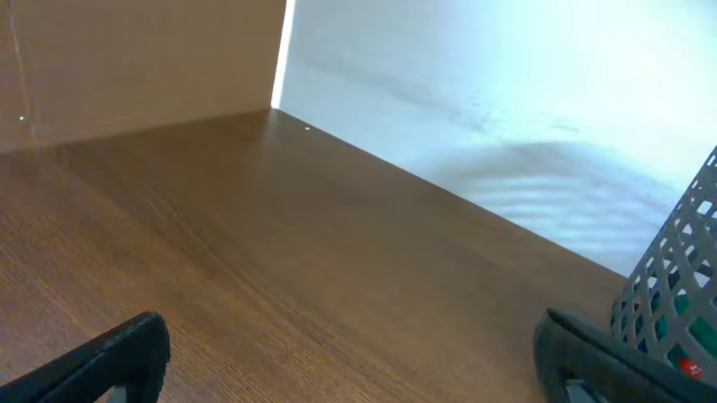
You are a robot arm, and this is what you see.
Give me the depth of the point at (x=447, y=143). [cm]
61.9 centimeters
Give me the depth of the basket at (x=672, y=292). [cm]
30.3 centimeters
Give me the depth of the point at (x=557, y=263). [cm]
52.5 centimeters
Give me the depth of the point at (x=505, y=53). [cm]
53.3 centimeters
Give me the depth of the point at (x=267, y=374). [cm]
26.6 centimeters
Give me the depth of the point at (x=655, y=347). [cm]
29.1 centimeters
